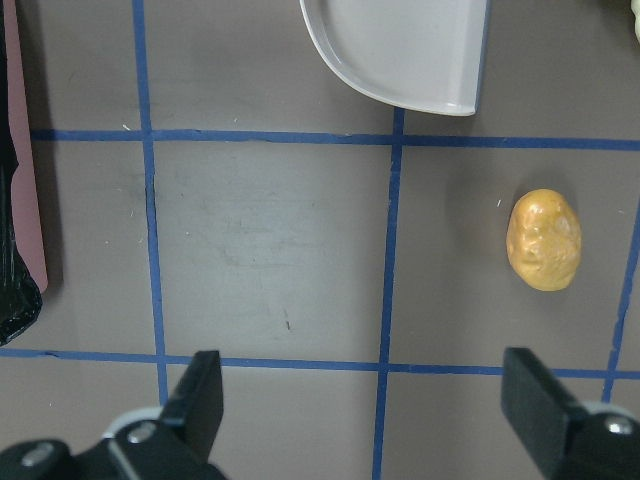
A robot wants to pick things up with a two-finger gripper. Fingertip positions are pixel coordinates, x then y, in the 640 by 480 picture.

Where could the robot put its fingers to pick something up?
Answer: [[385, 117], [395, 81]]

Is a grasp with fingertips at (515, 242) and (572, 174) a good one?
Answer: No

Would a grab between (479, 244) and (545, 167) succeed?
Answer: No

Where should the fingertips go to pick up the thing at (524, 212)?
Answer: [[494, 250], [586, 223]]

